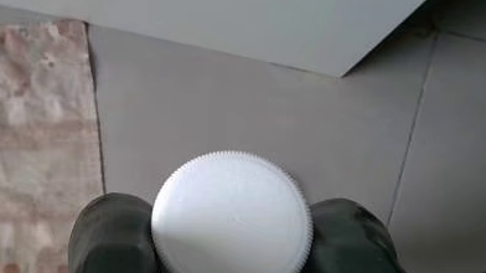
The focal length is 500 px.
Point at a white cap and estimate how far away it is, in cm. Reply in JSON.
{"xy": [229, 219], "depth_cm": 7.9}
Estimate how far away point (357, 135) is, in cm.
63.5
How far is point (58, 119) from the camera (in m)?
0.664
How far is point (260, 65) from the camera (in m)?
0.639
